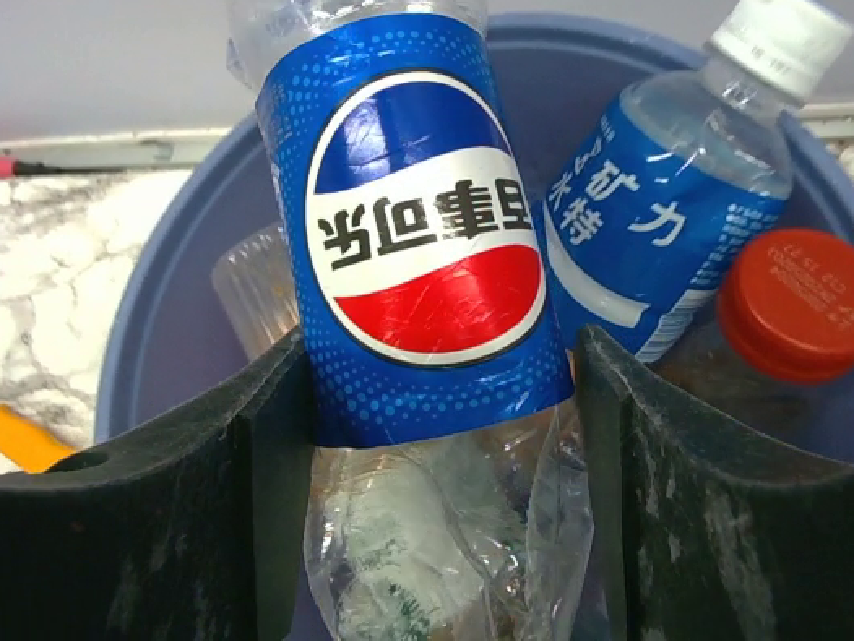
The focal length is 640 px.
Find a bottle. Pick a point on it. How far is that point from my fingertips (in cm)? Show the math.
Where the fingertips would meet: pixel (458, 339), depth ≈ 14.9 cm
Bottle: pixel (679, 177), depth ≈ 16.6 cm
Forward = object depth - fingertip depth = 16.6 - 14.9 = 1.7 cm
Right of the fingertips ≈ 5.7 cm
Down from the fingertips ≈ -4.0 cm
Straight-line distance = √(forward² + right² + down²) = √(1.7² + 5.7² + (-4.0)²) = 7.2 cm
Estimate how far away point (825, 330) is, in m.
0.157
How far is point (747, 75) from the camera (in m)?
0.164
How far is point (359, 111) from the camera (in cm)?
12.3
